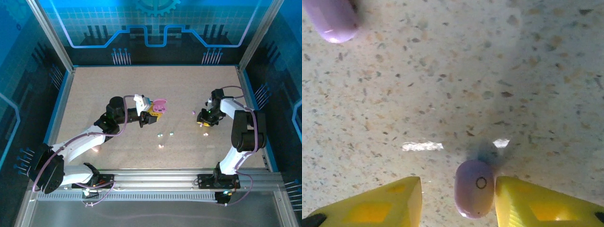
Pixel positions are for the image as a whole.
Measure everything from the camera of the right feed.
gap between jaw tips and the lilac earbud at pixel column 474, row 188 (mm)?
7 millimetres.
